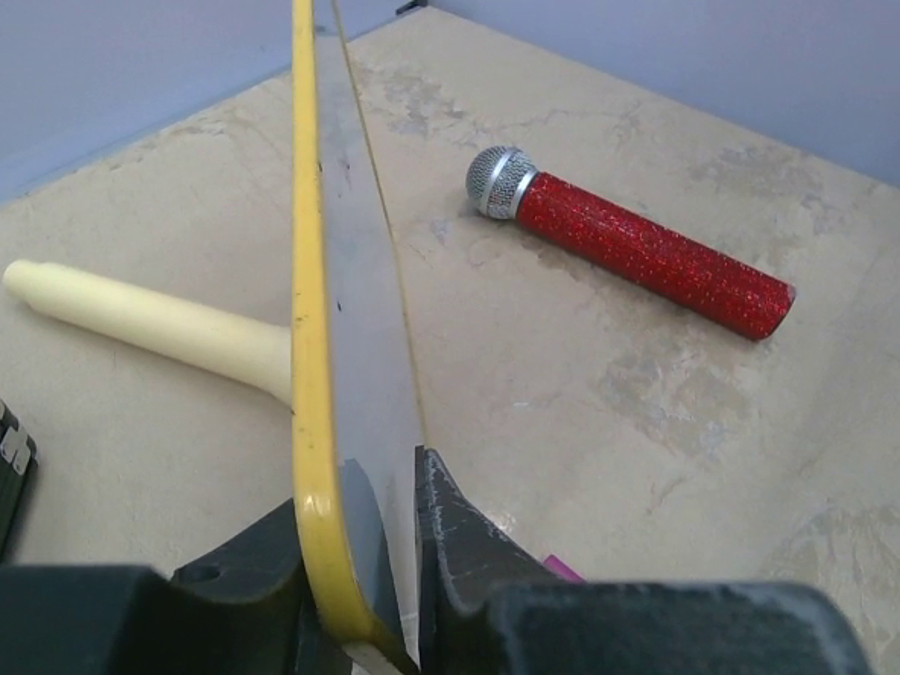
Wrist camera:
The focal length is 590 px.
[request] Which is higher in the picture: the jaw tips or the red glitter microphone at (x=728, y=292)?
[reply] the red glitter microphone at (x=728, y=292)
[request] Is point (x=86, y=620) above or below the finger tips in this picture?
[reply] below
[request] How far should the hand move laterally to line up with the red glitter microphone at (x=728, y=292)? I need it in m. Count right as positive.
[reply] 0.202
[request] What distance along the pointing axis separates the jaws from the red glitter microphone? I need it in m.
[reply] 0.201
